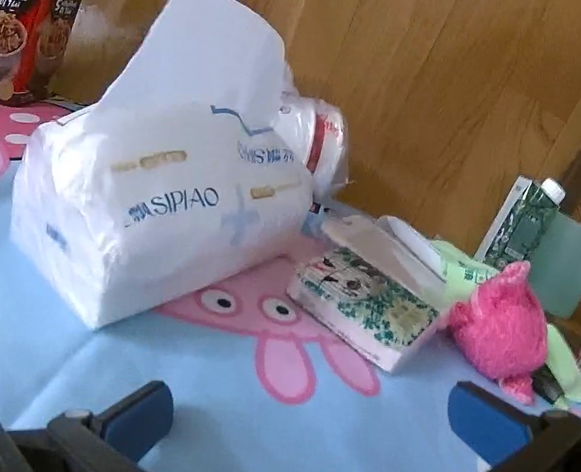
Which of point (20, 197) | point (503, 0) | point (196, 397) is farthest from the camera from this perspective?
point (503, 0)

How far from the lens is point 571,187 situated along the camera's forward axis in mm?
431

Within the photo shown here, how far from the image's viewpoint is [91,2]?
0.456 metres

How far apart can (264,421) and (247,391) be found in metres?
0.016

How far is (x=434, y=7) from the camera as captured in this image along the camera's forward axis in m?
0.403

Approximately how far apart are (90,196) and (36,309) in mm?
53

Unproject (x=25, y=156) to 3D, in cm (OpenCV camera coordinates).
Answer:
(-12.0, -3.9, 17.2)

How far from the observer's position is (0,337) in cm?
13.8

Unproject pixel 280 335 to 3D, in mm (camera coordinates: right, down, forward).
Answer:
(-5, 48, 208)

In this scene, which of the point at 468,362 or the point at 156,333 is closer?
the point at 156,333

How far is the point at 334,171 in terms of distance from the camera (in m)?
0.380

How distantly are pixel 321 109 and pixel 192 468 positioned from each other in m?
0.323

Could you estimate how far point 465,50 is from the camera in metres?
0.414

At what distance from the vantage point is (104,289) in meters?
0.153

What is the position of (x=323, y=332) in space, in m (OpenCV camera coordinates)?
(0.017, 0.050, 0.224)

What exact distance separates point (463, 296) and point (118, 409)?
0.248m

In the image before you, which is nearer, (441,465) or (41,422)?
(41,422)

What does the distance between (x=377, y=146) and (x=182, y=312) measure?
13.32 inches

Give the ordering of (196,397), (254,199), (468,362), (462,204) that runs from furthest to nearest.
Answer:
1. (462,204)
2. (468,362)
3. (254,199)
4. (196,397)

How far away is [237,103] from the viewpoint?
0.225m

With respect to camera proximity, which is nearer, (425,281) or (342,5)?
(425,281)

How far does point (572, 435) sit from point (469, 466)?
0.117 m

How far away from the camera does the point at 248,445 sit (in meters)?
0.145
